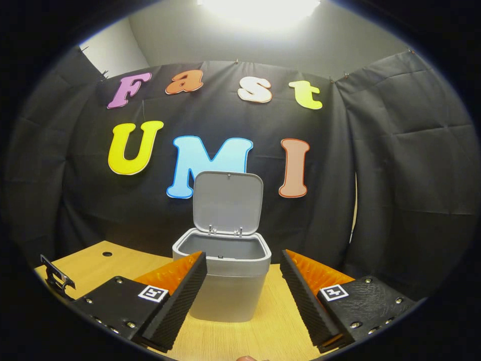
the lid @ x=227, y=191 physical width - 8 in
